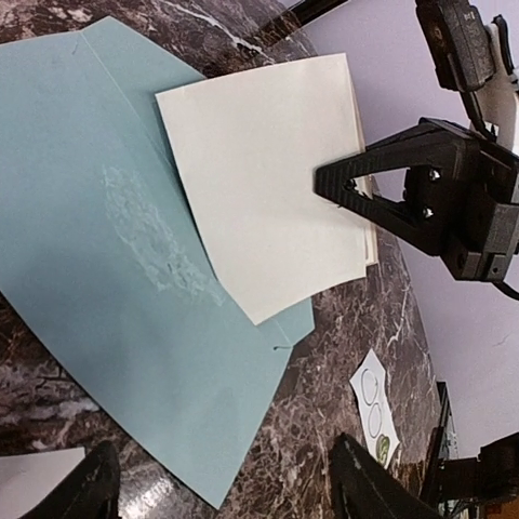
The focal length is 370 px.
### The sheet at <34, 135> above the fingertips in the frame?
Yes.

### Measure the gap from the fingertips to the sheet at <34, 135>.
Roughly 13.3 centimeters.

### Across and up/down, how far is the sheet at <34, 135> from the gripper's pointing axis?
7.6 centimeters to the left, 8.0 centimeters up.

